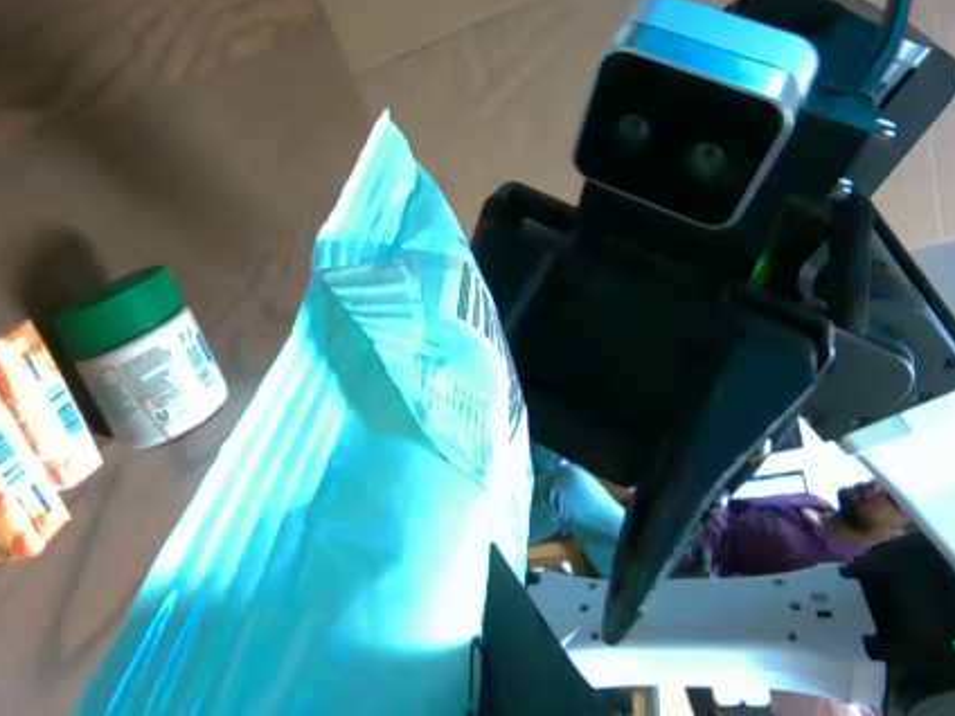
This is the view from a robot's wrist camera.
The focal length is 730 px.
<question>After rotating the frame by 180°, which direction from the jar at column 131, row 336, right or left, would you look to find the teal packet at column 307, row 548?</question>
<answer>left</answer>
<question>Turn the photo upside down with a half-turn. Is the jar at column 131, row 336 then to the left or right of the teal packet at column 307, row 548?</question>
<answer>right</answer>
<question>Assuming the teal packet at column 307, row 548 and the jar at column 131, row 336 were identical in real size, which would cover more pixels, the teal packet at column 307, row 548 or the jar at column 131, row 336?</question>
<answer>the teal packet</answer>
